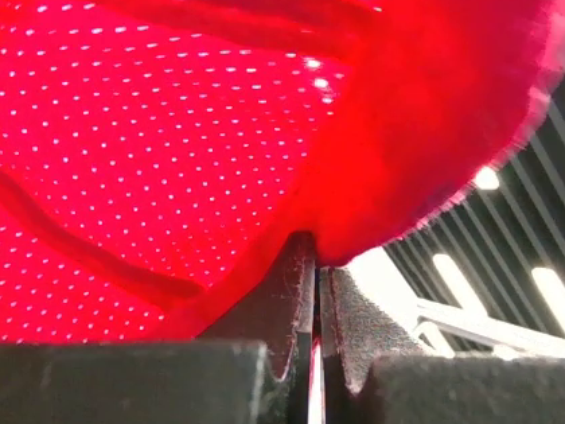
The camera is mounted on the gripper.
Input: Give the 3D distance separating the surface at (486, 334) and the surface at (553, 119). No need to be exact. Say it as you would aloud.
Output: One hundred forty-eight centimetres.
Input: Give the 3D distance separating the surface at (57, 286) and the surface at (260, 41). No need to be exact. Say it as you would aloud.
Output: Ten centimetres.
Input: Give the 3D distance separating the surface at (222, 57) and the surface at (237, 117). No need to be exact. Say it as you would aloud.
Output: Two centimetres.
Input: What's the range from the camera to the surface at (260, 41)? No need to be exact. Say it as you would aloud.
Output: Seventeen centimetres.
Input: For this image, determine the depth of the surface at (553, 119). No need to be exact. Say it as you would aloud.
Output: Two hundred seven centimetres.
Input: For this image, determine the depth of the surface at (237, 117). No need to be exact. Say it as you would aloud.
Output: Eighteen centimetres.
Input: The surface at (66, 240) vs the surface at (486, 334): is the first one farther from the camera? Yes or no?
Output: No.
